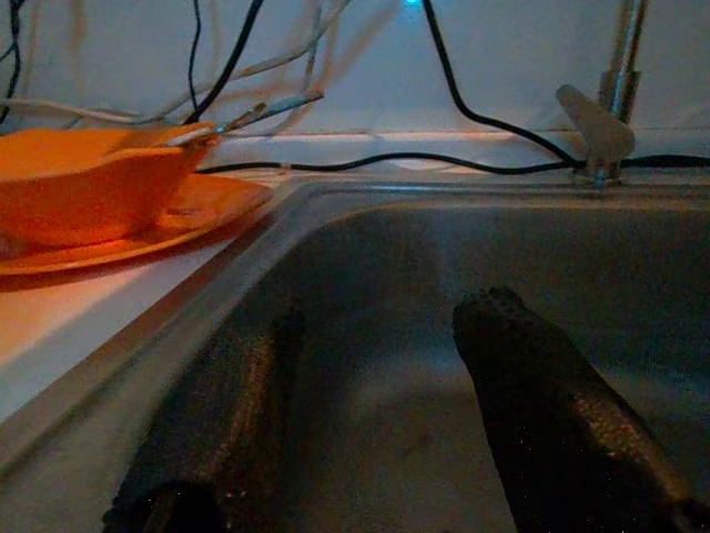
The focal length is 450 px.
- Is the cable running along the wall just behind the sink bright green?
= No, that cable is black.
- What distance separates the spot at pixel 465,331 from the camera in inches? Just the number.
= 3.8
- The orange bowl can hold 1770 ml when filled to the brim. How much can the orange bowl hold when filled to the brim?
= 1770 ml.
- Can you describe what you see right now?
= My two dark gripper fingers are over a metal sink, with an orange bowl on an orange plate on the counter to the left and several cables along the white wall behind.
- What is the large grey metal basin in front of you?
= A sink.
